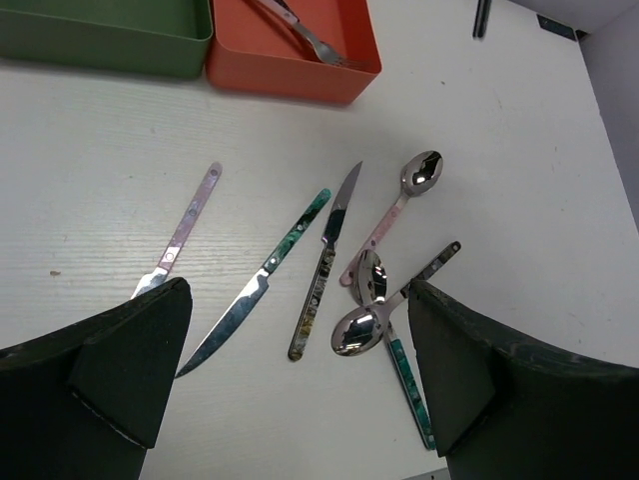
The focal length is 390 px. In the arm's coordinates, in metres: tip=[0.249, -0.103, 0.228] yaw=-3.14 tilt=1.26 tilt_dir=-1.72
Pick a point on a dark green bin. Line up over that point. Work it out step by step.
Dark green bin: pixel (158, 37)
Spot straight below the gripper: (198, 338)
Offset right in the picture ~ -0.071 m
Offset up in the picture ~ 0.244 m
Picture right, in the arm's axes = (cos(yaw), sin(yaw)) = (cos(-3.14), sin(-3.14)) = (-1.000, -0.002)
Picture up, in the arm's axes = (-sin(yaw), cos(yaw)) = (0.002, -1.000)
Move = offset right * picture right + offset up * picture up = -0.071 * (-1.000, -0.002) + 0.244 * (0.002, -1.000) = (0.071, -0.244) m
New position = tip + move = (0.249, -0.103) + (0.071, -0.244) = (0.320, -0.347) m
Length of the move = sqrt(0.071**2 + (-0.244)**2) = 0.254 m
Lined up to begin with (within 0.02 m)? 0.254 >= 0.02, so no
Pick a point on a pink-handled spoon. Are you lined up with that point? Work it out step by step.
Pink-handled spoon: pixel (420, 174)
Spot straight below the gripper: (198, 338)
Offset right in the picture ~ 0.233 m
Offset up in the picture ~ 0.199 m
Picture right, in the arm's axes = (cos(yaw), sin(yaw)) = (cos(-3.14), sin(-3.14)) = (-1.000, -0.002)
Picture up, in the arm's axes = (-sin(yaw), cos(yaw)) = (0.002, -1.000)
Move = offset right * picture right + offset up * picture up = 0.233 * (-1.000, -0.002) + 0.199 * (0.002, -1.000) = (-0.233, -0.199) m
New position = tip + move = (0.249, -0.103) + (-0.233, -0.199) = (0.016, -0.302) m
Length of the move = sqrt((-0.233)**2 + (-0.199)**2) = 0.306 m
Lined up (within 0.02 m)? 0.306 >= 0.02, so no
